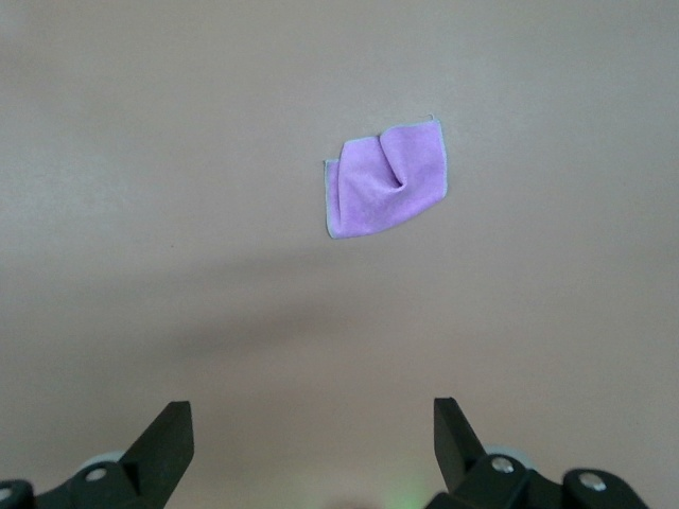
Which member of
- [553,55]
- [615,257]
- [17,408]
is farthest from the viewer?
[17,408]

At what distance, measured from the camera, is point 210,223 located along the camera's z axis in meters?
0.611

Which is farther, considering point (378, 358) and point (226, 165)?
point (378, 358)

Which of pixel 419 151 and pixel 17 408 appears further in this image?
pixel 17 408

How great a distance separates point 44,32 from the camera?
565mm

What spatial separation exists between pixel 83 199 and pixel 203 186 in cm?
18.2

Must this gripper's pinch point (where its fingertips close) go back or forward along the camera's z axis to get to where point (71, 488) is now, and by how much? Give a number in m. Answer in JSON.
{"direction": "back", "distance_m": 0.065}

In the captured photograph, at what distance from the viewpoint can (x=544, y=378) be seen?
0.650 meters

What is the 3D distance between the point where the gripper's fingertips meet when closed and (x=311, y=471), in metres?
0.602

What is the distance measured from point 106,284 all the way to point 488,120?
62.1 cm

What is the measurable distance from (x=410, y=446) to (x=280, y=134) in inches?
21.12

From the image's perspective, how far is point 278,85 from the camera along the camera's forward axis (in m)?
0.576

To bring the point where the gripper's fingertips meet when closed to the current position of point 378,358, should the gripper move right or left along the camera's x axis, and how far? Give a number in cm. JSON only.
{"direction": "right", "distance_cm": 6.8}

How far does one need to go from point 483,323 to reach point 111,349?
0.586m

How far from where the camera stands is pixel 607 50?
1.845 feet

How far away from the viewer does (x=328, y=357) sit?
64.7 cm

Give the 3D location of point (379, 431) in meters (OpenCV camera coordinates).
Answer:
(0.061, 0.286, 0.669)

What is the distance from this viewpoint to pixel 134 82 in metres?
0.576

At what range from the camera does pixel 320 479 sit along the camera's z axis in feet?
2.251

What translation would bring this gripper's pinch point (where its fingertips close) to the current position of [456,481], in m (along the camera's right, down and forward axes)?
(0.044, 0.007, -0.044)

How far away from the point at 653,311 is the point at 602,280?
0.318 feet

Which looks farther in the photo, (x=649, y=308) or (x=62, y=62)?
(x=649, y=308)

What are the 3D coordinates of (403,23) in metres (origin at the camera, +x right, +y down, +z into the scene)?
(0.085, -0.320, 0.560)

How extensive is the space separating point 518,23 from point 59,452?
0.970 metres

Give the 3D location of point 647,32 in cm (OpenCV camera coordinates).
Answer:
(41.8, -30.6, 55.7)

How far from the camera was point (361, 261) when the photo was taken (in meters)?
0.620

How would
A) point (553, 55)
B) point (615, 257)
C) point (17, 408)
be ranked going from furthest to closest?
point (17, 408) → point (615, 257) → point (553, 55)
